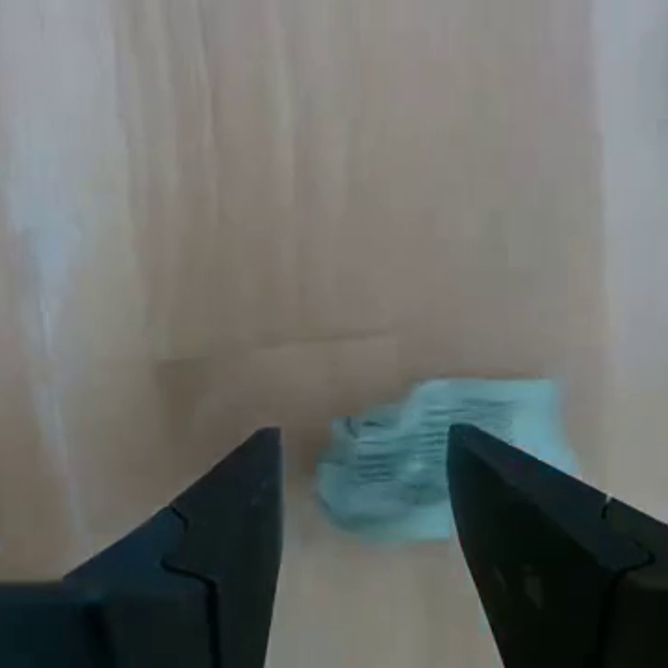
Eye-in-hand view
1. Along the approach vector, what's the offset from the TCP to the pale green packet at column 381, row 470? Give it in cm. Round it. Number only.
1
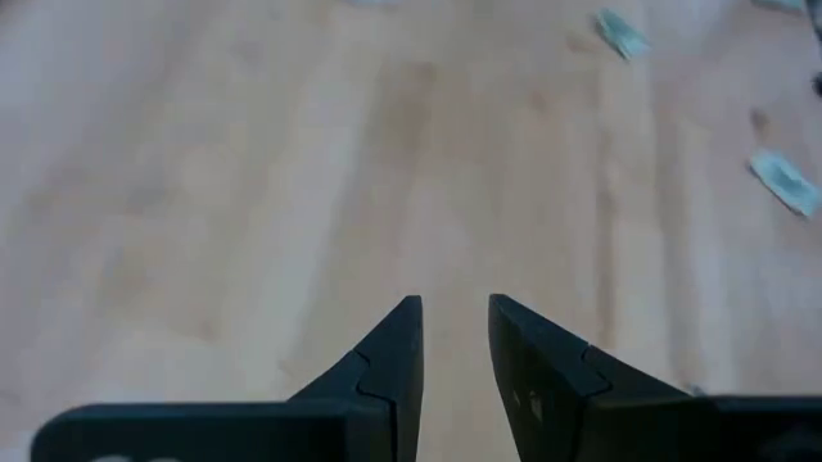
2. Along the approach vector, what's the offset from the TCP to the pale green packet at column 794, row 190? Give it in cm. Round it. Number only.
24
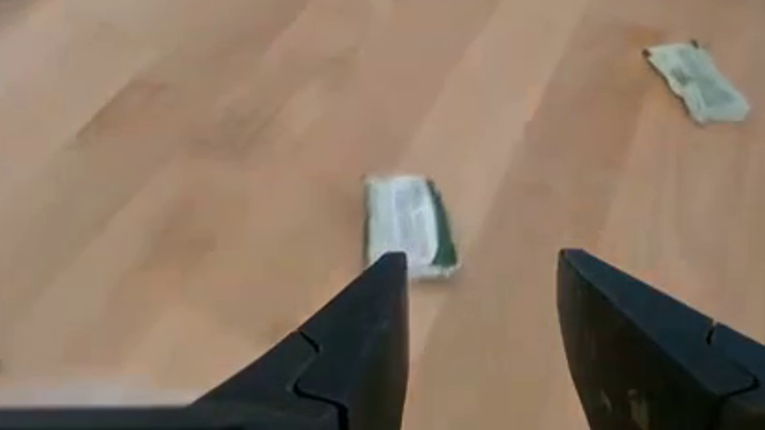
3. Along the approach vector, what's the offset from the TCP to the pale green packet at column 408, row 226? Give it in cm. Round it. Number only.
13
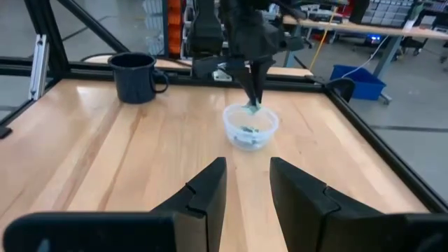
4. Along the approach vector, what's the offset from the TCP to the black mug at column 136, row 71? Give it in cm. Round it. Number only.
38
